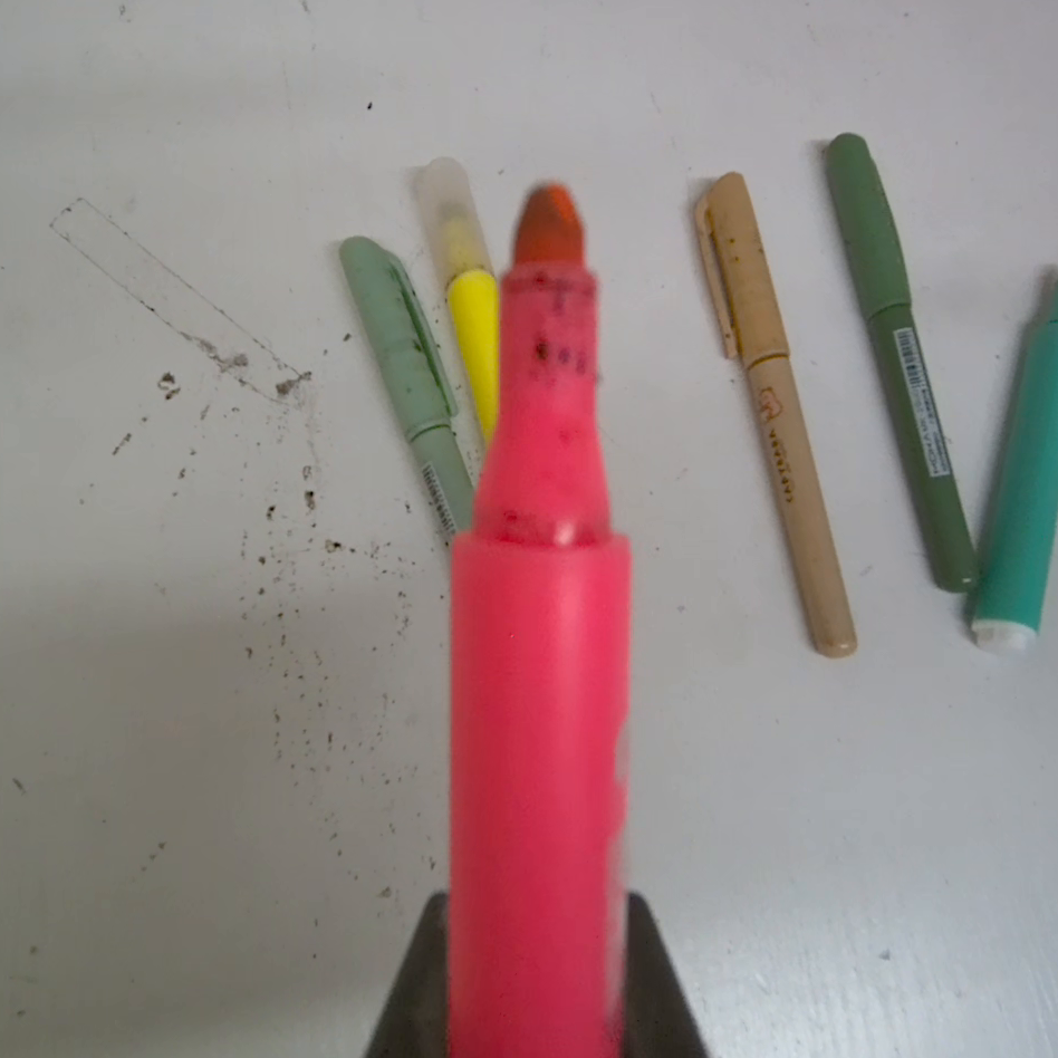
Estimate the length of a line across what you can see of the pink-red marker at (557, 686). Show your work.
Physical size ≈ 1.5 cm
Edge pixels: (450, 685), (627, 687)
Size in the image = √((627 - 450)² + (687 - 685)²) = 177 px
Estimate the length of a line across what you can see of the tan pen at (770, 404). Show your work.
Physical size ≈ 13.4 cm
Edge pixels: (714, 183), (835, 656)
Size in the image = √((835 - 714)² + (656 - 183)²) = 488 px
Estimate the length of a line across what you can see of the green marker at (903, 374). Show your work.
Physical size ≈ 13.5 cm
Edge pixels: (844, 134), (956, 590)
Size in the image = √((956 - 844)² + (590 - 134)²) = 470 px
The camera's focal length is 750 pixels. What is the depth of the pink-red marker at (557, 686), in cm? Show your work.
Distance from the camera = focal length × physical size / size in the image = 750 × 1.5 / 177 = 6.4 cm
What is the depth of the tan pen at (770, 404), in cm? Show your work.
Distance from the camera = focal length × physical size / size in the image = 750 × 13.4 / 488 = 20.6 cm
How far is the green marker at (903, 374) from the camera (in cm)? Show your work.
Distance from the camera = focal length × physical size / size in the image = 750 × 13.5 / 470 = 21.5 cm
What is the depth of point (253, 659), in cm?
18.7
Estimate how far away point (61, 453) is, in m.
0.195
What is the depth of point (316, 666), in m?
0.188
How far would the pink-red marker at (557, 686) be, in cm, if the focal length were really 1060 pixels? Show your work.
Distance from the camera = focal length × physical size / size in the image = 1060 × 1.5 / 177 = 9.0 cm
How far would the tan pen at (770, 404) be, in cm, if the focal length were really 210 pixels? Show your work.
Distance from the camera = focal length × physical size / size in the image = 210 × 13.4 / 488 = 5.8 cm
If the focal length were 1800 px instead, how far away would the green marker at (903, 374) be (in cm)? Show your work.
Distance from the camera = focal length × physical size / size in the image = 1800 × 13.5 / 470 = 51.7 cm
